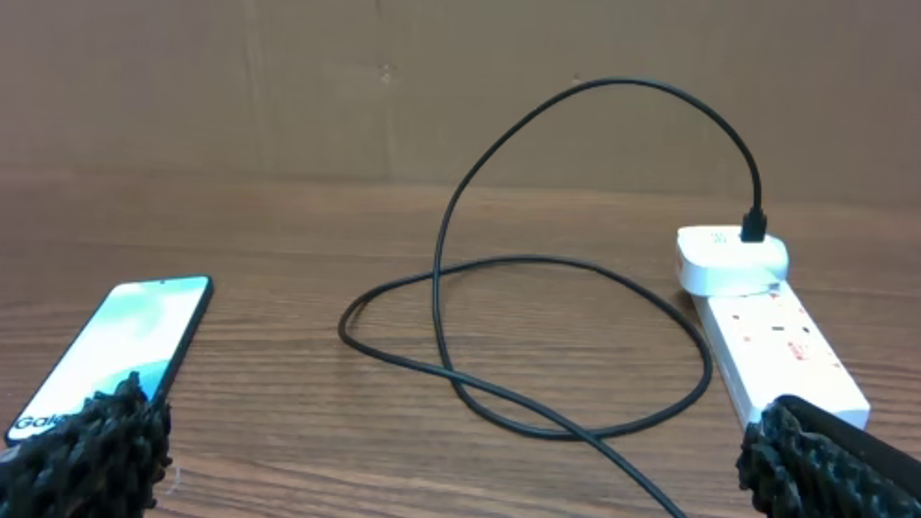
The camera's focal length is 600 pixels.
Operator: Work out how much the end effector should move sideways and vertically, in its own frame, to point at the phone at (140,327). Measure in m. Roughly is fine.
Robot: It's 0.23 meters left and 0.18 meters down in the gripper's frame.
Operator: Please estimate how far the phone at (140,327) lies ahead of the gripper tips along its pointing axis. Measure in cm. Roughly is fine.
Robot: The phone at (140,327): 27 centimeters.
